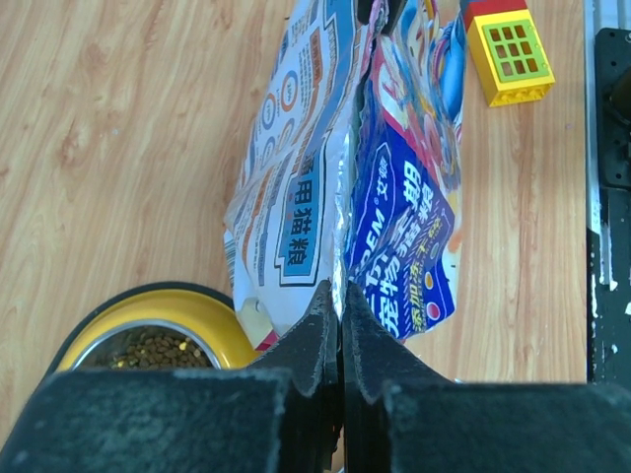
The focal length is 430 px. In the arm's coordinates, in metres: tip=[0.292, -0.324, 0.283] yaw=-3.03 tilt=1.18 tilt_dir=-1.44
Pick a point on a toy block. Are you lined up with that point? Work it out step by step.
Toy block: at (504, 38)
Spot straight below the gripper: (351, 339)
Gap right in the picture ≈ 0.162 m
Gap up in the picture ≈ 0.317 m
Picture right, in the arm's axes = (cos(yaw), sin(yaw)) = (cos(-3.03), sin(-3.03)) = (-0.994, -0.111)
Picture up, in the arm's axes = (-sin(yaw), cos(yaw)) = (0.111, -0.994)
Move = gap right × picture right + gap up × picture up = 0.162 × (-0.994, -0.111) + 0.317 × (0.111, -0.994) = (-0.126, -0.333) m
Goal = tip + move = (0.292, -0.324) + (-0.126, -0.333) = (0.166, -0.657) m
Length of the move = √((-0.126)² + (-0.333)²) = 0.356 m
Lined up (within 0.02 m)? 0.356 ≥ 0.02, so no
